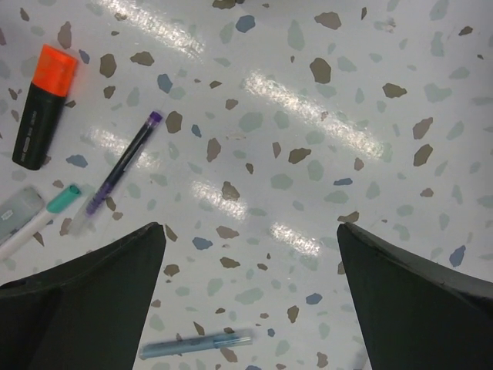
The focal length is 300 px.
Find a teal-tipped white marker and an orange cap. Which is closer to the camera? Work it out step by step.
Teal-tipped white marker: pixel (71, 193), depth ≈ 27.1 cm
Orange cap: pixel (55, 68), depth ≈ 24.0 cm
Comparison: 24.0 < 27.1
Answer: orange cap
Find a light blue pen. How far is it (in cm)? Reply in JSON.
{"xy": [165, 348], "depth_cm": 30.9}
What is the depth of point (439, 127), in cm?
25.2
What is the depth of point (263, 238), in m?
0.282
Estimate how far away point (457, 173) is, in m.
0.260
